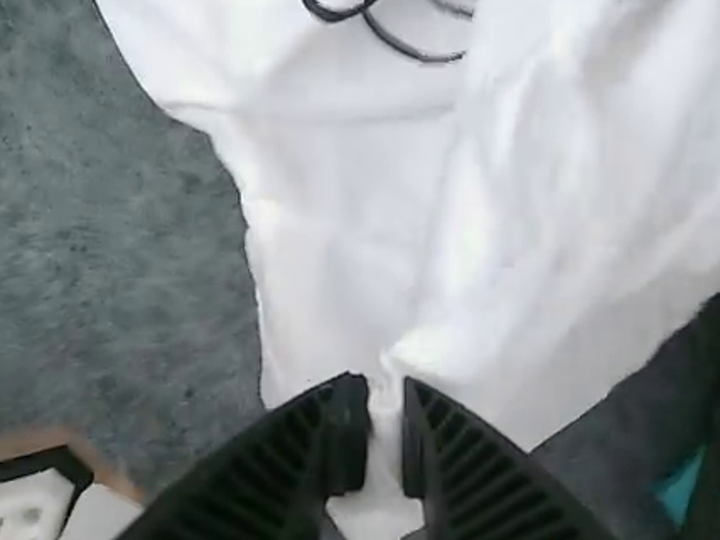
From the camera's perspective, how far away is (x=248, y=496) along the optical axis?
101 millimetres

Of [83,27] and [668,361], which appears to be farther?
[668,361]

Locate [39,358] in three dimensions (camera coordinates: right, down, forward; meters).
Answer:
(-0.096, 0.027, 0.240)

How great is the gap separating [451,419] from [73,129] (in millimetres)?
159

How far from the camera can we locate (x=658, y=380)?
26.9cm

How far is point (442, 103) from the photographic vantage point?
0.753ft

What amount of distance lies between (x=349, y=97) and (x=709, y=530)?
18.2 centimetres

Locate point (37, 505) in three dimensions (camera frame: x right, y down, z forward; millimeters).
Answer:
(-93, 68, 232)

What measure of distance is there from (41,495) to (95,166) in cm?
9.8

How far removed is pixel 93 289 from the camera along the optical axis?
239mm

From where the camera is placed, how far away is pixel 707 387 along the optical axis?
27.3cm

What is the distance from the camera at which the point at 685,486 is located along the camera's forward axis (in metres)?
0.257

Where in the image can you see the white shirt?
(553, 172)

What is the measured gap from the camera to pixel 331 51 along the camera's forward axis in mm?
227

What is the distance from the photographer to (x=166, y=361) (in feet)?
0.804

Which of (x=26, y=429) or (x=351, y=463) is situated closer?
(x=351, y=463)

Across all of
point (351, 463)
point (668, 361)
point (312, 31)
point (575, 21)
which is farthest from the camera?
point (668, 361)

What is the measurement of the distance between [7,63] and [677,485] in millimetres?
251
